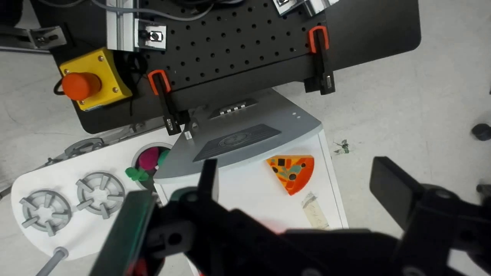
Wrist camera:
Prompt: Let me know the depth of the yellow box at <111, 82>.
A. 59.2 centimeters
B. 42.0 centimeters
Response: B

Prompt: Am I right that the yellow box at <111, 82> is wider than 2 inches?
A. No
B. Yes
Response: B

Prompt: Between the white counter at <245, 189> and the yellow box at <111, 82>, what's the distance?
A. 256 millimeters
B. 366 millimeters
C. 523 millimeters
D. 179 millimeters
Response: A

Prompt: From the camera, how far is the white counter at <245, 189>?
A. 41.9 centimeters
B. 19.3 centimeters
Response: A

